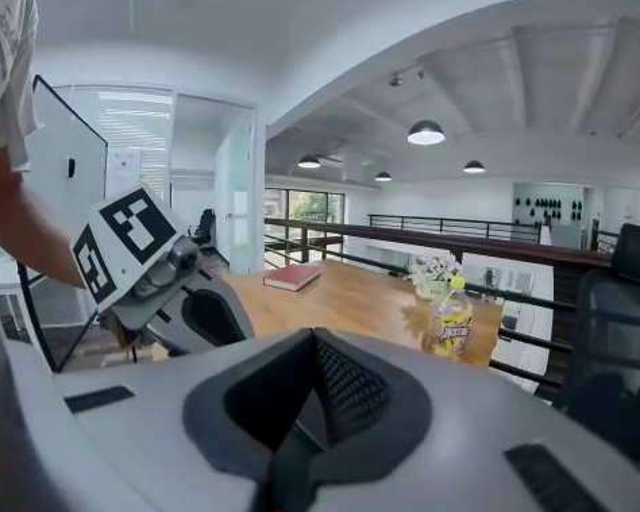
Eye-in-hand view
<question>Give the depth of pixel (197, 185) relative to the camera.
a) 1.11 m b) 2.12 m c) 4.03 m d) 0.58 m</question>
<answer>c</answer>
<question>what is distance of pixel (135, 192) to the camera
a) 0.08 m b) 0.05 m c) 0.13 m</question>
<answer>c</answer>
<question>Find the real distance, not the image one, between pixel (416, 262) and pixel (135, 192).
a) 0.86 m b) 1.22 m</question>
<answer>a</answer>
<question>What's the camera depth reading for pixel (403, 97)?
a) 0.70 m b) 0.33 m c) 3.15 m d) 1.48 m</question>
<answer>c</answer>
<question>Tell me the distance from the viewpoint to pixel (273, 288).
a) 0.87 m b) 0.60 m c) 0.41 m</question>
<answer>a</answer>
